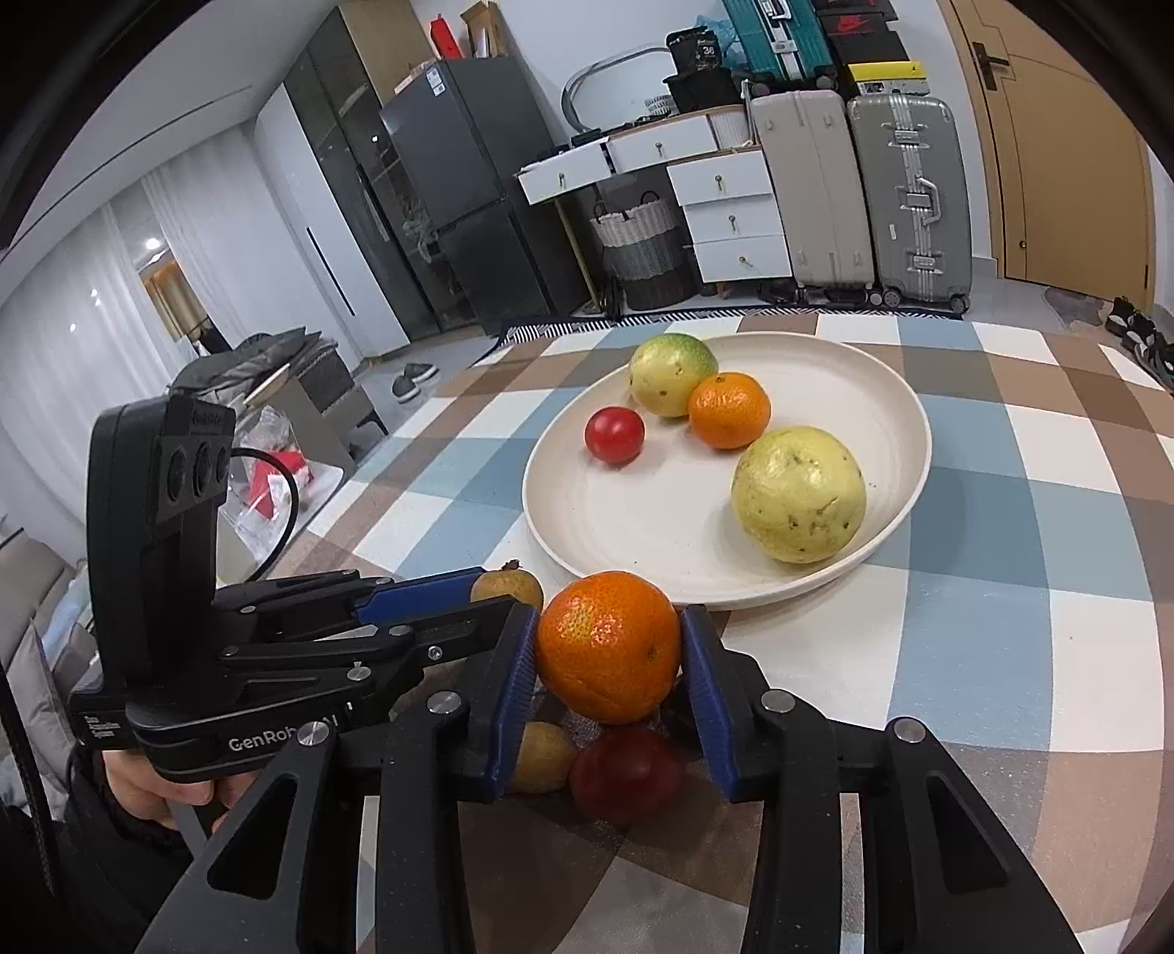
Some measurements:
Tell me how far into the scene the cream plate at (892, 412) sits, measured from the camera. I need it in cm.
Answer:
approx. 20.8cm
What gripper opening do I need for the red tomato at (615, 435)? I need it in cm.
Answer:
approx. 3.6cm
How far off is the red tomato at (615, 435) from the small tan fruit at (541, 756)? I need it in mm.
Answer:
approx. 179mm
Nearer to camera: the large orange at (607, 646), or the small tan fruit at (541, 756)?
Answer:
the large orange
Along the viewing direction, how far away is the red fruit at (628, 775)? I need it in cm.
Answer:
approx. 12.2cm
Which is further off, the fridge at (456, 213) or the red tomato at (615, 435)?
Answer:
the fridge
